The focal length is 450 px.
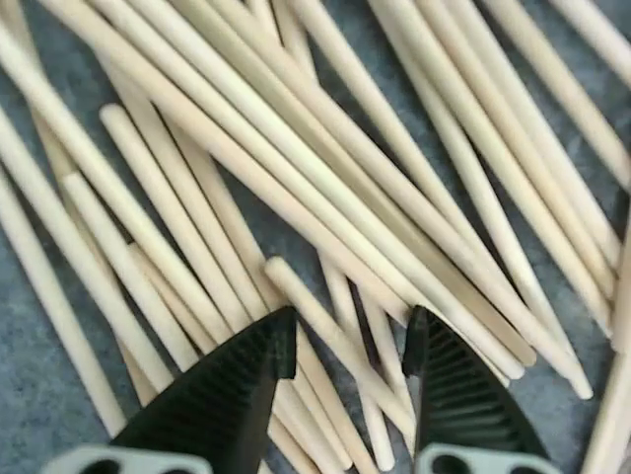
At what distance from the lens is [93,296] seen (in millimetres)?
130

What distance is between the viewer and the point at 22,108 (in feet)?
0.386

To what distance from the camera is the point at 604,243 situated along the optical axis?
0.441 feet

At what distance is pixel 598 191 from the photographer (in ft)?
0.445

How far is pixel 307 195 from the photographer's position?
0.120m

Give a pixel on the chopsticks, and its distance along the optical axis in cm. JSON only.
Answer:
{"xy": [325, 197], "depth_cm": 12.3}

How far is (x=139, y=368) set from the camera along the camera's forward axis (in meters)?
0.138

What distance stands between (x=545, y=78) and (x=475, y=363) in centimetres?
8.0

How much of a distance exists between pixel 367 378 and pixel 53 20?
131 mm

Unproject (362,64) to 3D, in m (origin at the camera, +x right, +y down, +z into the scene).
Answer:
(0.014, -0.045, 0.123)

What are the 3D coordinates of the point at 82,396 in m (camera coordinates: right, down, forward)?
(-0.072, 0.051, 0.141)

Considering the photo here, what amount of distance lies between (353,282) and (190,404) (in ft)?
0.196

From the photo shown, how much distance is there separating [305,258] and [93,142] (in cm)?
6.6

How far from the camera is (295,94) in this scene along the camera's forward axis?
117 mm

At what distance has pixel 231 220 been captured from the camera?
0.419 ft
